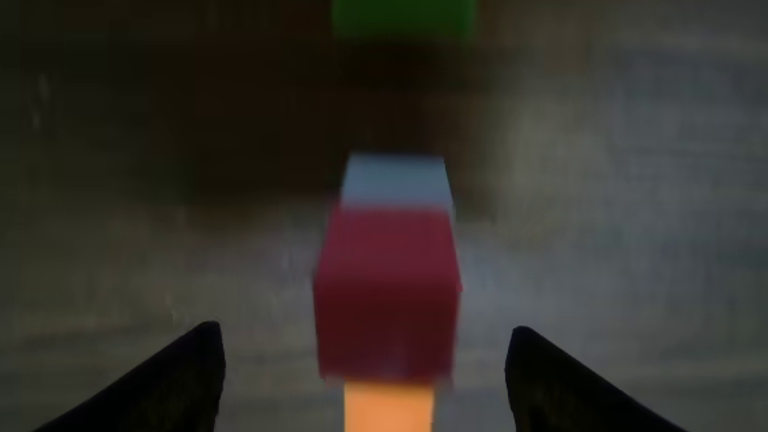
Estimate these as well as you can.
Operator: Suppose the dark red cube at <386, 300> and the orange cube at <390, 410> were shifted, keeping their distances from the camera, so it looked straight through both. Which would be in front, the orange cube at <390, 410> or the dark red cube at <386, 300>?
A: the orange cube
B: the dark red cube
Robot: B
Operator: Adding atmospheric haze in post, where far objects fade toward gray, which of the orange cube at <390, 410> or the dark red cube at <386, 300> would keep more of its original color?
A: the orange cube
B: the dark red cube
Robot: B
